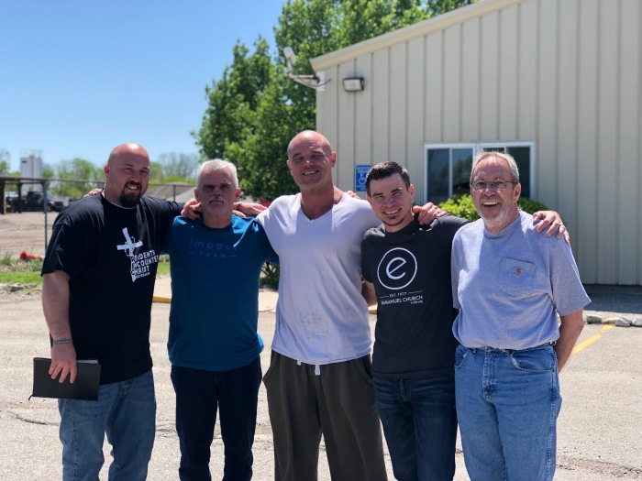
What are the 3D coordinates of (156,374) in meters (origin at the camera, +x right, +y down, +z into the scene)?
(-1.71, 1.39, 7.11)

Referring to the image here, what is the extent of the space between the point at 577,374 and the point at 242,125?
25.8m

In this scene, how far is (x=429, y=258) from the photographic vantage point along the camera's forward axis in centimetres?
343

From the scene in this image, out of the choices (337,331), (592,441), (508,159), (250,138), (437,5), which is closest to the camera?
(508,159)

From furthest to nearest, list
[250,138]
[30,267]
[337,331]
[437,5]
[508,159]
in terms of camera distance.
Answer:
1. [437,5]
2. [250,138]
3. [30,267]
4. [337,331]
5. [508,159]

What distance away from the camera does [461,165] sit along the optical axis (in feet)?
42.8

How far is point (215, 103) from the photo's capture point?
32.1m

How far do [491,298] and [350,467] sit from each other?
1.37m

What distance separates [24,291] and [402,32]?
893 cm

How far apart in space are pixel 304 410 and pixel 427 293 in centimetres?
104

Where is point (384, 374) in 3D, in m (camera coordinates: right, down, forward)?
(0.32, 0.67, 3.43)

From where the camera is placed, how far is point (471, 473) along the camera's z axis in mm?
3133

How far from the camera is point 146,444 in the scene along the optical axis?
148 inches

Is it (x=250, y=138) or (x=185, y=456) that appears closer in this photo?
(x=185, y=456)

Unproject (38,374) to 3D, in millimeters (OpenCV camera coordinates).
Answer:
(-1425, 674, 3455)

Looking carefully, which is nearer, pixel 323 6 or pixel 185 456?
pixel 185 456

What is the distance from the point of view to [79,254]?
3.44 meters

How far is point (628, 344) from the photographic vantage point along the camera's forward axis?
8.59m

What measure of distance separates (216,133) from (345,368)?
29.1m

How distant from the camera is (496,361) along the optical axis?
9.93ft

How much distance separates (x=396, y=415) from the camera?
343 centimetres

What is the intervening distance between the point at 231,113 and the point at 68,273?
28.9 m

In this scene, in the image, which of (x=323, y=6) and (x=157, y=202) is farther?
(x=323, y=6)
